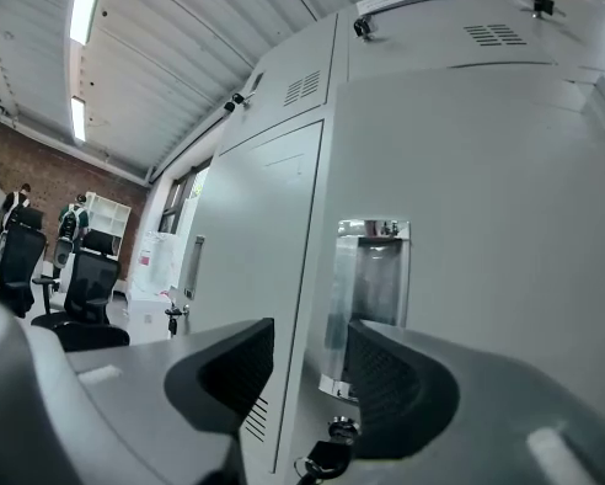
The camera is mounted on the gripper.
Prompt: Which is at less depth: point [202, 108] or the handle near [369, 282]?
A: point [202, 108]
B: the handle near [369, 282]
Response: B: the handle near [369, 282]

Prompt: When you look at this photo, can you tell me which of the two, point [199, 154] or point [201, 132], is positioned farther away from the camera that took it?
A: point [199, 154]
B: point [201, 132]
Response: A: point [199, 154]

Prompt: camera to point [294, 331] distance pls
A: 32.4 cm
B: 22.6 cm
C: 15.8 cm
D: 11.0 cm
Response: C: 15.8 cm

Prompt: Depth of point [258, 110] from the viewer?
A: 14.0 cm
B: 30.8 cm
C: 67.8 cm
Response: B: 30.8 cm

